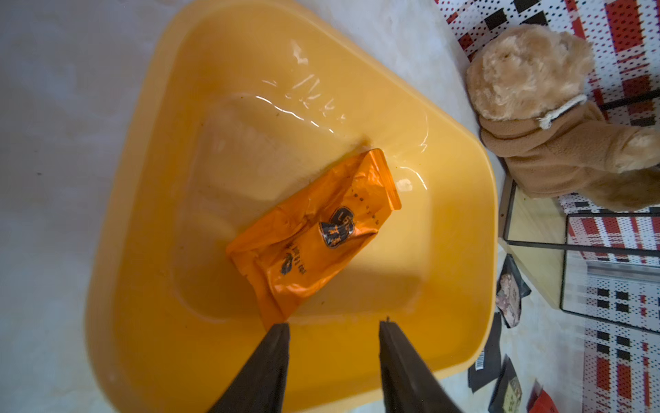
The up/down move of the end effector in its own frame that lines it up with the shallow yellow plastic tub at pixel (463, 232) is 3.3 centimetres down.
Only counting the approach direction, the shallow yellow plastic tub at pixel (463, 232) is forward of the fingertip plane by 12.2 centimetres.
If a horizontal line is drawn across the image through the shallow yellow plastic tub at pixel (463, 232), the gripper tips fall below it.
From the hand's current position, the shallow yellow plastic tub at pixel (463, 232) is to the right.
